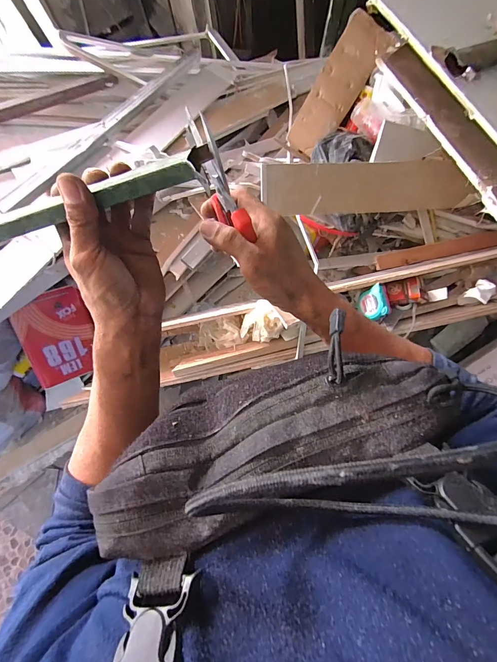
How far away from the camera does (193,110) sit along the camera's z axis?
0.931 m

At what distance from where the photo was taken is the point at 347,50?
71.7 cm

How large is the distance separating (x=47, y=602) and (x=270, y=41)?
2.044 metres

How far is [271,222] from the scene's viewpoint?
0.288 meters

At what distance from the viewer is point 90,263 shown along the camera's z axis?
0.822ft

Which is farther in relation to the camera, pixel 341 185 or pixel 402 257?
pixel 402 257

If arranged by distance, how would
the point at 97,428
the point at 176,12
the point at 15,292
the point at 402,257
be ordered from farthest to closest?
1. the point at 176,12
2. the point at 402,257
3. the point at 15,292
4. the point at 97,428

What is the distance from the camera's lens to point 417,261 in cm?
80.4

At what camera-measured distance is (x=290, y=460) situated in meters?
0.197

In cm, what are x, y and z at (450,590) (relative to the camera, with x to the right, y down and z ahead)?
(9.4, 12.1, 14.9)

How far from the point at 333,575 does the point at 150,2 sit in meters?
2.625

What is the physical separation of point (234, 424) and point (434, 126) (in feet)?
2.274

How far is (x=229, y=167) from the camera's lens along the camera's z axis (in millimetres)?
904

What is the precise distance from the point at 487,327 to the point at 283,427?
3.075 ft

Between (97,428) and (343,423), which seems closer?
(343,423)

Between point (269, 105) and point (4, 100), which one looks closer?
point (4, 100)

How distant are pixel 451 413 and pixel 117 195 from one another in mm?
285

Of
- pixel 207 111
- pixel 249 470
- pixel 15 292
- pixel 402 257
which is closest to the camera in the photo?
pixel 249 470

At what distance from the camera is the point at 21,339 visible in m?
0.800

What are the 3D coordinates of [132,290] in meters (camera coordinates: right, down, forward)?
(-0.098, -0.035, 0.270)

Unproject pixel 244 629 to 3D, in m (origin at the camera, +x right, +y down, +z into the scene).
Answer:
(-0.002, 0.143, 0.156)

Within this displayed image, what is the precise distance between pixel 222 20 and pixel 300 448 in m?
2.035

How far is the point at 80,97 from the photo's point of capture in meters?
0.903
